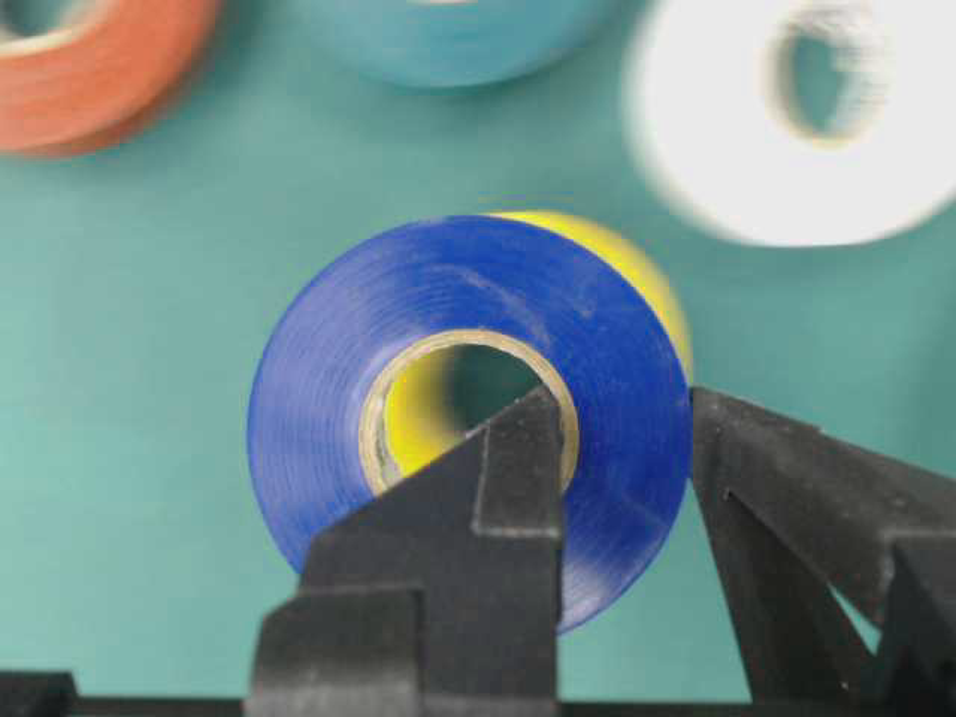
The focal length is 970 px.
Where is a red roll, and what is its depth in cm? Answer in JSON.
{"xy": [88, 67], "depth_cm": 19.9}
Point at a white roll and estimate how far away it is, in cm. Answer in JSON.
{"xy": [790, 120], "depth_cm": 22.6}
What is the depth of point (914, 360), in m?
0.24
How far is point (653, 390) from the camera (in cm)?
15.3
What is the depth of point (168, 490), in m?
0.23
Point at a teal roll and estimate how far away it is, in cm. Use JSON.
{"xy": [448, 32], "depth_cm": 20.5}
